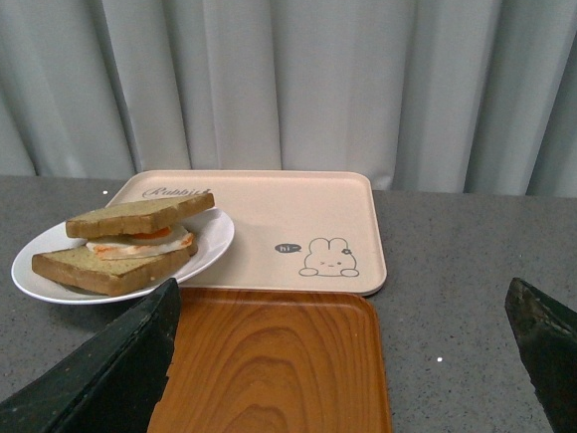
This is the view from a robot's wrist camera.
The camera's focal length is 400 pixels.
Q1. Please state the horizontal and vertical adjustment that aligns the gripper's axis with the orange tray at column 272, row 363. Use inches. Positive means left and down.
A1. 1.4, 9.1

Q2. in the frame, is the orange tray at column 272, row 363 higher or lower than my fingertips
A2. lower

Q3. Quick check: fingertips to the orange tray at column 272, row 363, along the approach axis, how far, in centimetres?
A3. 15.4

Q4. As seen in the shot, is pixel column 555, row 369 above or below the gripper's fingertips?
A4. below

